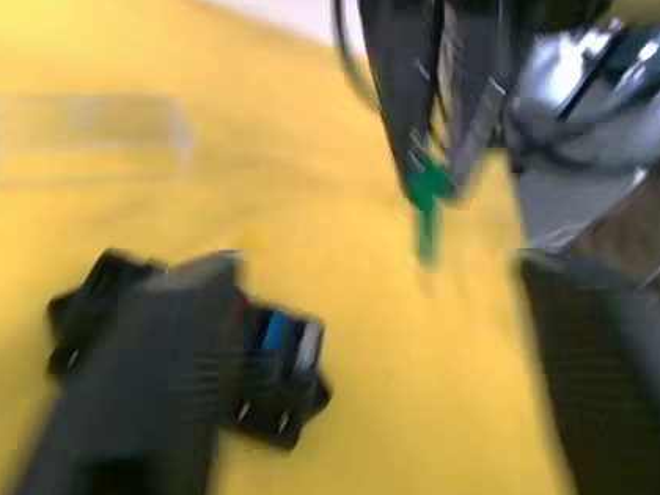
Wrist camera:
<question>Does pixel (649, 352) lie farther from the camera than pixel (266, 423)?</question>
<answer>nope</answer>
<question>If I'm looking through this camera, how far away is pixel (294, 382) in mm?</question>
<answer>218 mm, roughly.</answer>
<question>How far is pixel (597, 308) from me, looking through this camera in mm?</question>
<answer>That's 76 mm.</answer>
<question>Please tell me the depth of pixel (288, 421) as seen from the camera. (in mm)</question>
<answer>About 218 mm from the camera.</answer>
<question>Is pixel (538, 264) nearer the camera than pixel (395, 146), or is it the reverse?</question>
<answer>Going with pixel (538, 264).</answer>
